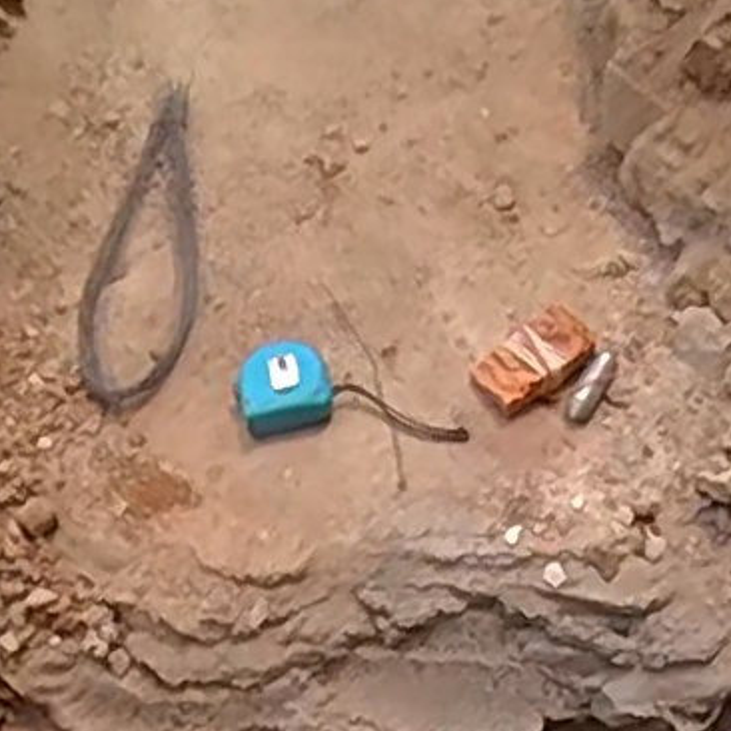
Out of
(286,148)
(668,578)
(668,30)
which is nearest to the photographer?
(668,578)

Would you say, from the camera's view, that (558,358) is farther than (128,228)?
No

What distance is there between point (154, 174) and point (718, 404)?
0.621 m

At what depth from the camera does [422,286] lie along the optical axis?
1127mm

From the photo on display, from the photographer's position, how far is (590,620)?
3.172 ft

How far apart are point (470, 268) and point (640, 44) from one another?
26.8cm

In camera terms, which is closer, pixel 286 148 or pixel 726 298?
pixel 726 298

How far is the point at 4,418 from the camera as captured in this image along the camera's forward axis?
3.373 ft

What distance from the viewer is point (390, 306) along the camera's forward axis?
1.113 metres

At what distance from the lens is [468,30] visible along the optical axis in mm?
1379

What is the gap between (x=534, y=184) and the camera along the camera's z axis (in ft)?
3.949

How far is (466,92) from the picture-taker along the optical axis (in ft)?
4.284

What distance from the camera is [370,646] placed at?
979mm

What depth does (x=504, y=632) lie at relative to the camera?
3.220 feet

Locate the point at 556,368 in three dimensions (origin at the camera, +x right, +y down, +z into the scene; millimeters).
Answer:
(167, 3, 1021)

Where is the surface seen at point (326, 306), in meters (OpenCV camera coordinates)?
(-0.036, -0.055, 1.110)

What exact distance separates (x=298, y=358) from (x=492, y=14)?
58.3 centimetres

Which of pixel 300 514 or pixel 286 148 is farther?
pixel 286 148

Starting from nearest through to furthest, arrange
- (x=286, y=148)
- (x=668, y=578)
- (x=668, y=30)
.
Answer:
(x=668, y=578), (x=668, y=30), (x=286, y=148)

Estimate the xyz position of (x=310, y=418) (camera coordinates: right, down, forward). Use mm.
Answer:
(-47, 46, 1018)

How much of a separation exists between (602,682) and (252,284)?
48.7cm

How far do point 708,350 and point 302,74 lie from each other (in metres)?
0.579

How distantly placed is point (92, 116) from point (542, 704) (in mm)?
778
